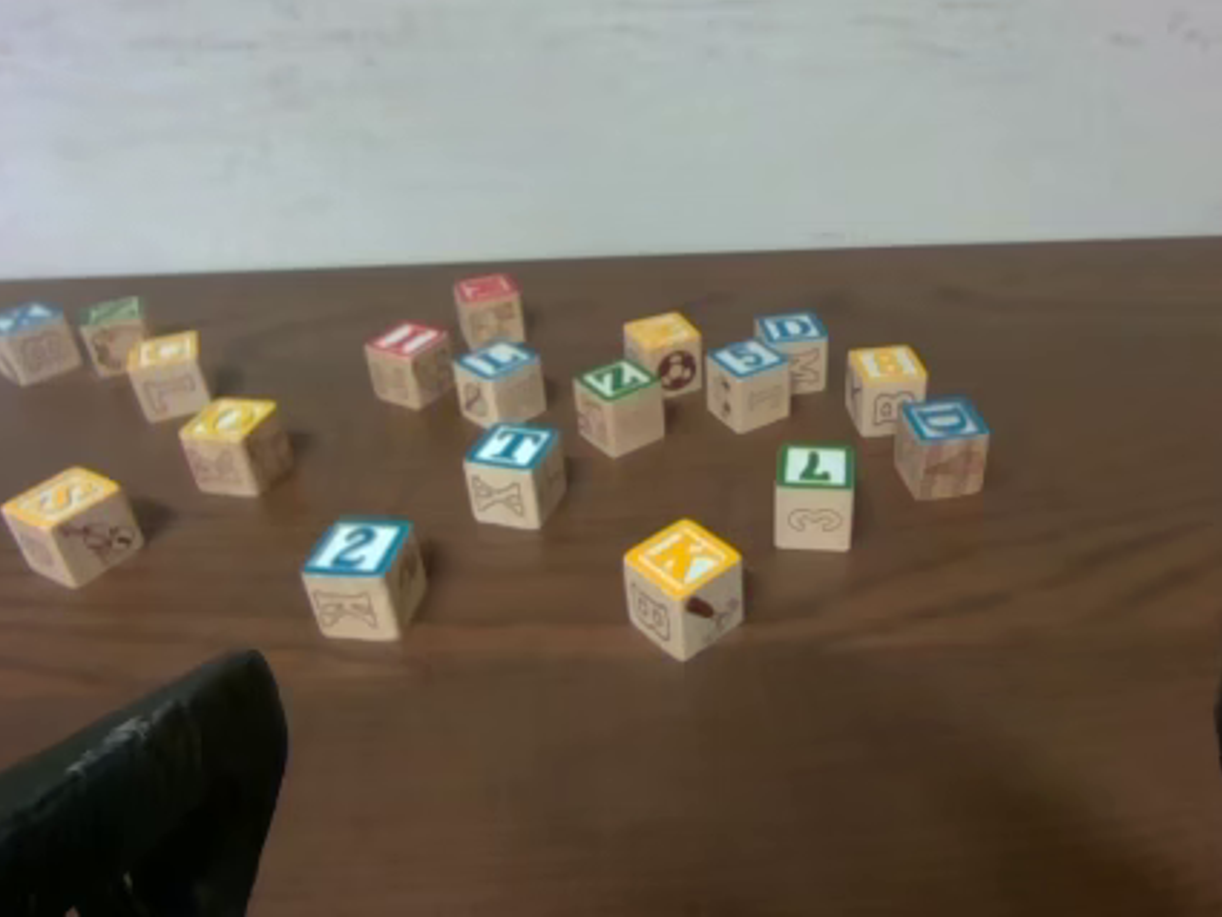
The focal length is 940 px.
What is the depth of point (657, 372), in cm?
45.0
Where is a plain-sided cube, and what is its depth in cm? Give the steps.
Position in the image: (685, 610)
Endpoints: (653, 535), (718, 640)
Apparent size = √((718 − 653)² + (640 − 535)²) = 123 px
Real size ≈ 4.2 cm
Distance from the camera = focal length × real size / apparent size = 940 × 4.2 / 123 = 32.1 cm
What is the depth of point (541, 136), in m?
0.576
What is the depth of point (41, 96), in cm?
54.3
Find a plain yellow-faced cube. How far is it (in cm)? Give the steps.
Position in the image: (73, 524)
Endpoints: (50, 481), (99, 572)
Apparent size = √((99 − 50)² + (572 − 481)²) = 103 px
Real size ≈ 3.9 cm
Distance from the camera = focal length × real size / apparent size = 940 × 3.9 / 103 = 35.6 cm
